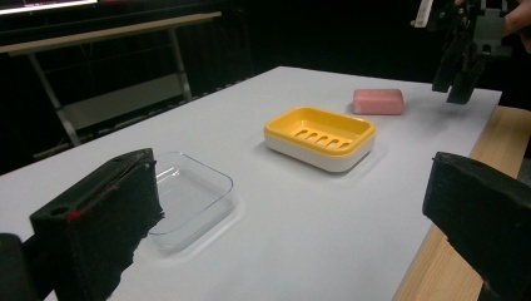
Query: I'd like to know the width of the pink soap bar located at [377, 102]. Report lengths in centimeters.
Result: around 4.3 centimeters
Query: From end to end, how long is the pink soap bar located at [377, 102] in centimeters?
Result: around 7.3 centimeters
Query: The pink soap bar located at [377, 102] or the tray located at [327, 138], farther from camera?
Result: the pink soap bar
